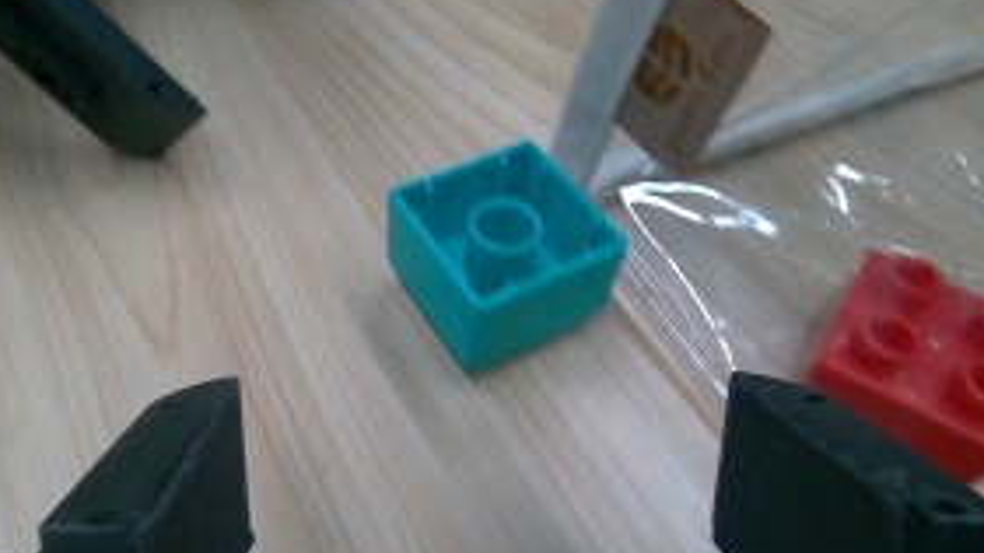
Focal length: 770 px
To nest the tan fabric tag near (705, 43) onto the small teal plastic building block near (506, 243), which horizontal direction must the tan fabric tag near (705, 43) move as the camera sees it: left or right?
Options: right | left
left
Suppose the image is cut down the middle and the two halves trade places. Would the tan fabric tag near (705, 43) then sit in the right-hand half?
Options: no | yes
no
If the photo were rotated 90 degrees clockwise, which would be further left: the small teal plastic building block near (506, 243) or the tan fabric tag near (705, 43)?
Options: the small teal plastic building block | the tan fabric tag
the small teal plastic building block
